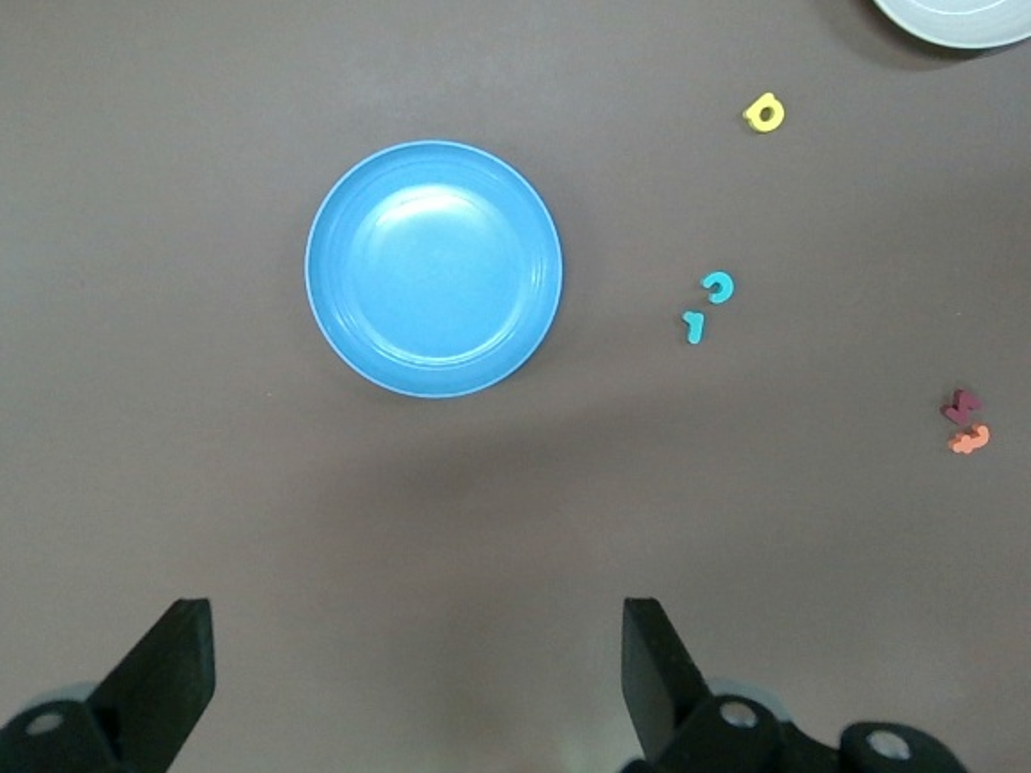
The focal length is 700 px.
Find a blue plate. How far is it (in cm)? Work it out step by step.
Location: (432, 246)
Endpoints: (306, 269), (561, 269)
Size in the image = 561 − 306 = 255 px
Actual size ≈ 19.7 cm
Depth = focal length × actual size / size in the image = 700 × 19.7 / 255 = 54.1 cm
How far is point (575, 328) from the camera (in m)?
0.56
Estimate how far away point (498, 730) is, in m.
0.64
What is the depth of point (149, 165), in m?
0.54
